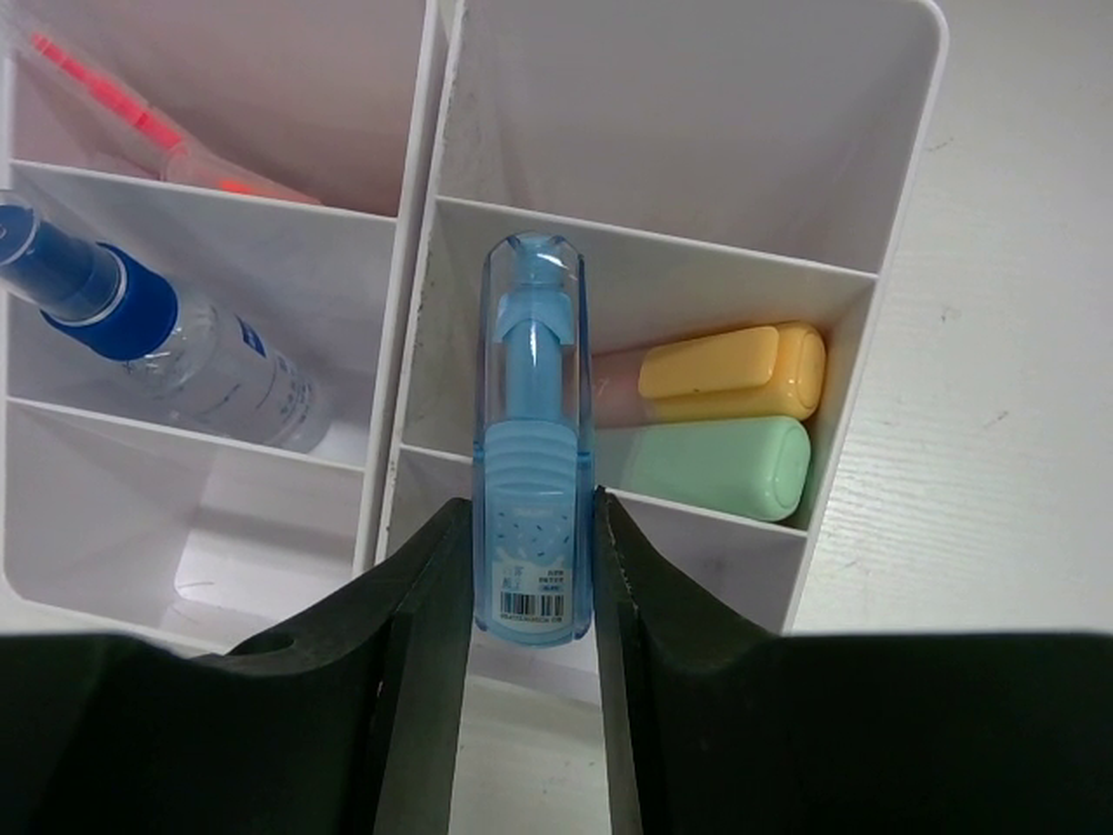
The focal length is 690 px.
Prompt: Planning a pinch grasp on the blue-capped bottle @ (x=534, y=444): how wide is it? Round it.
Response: roughly 1 inch

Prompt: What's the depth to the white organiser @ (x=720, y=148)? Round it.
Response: roughly 6 inches

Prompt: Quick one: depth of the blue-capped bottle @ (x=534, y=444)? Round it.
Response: roughly 5 inches

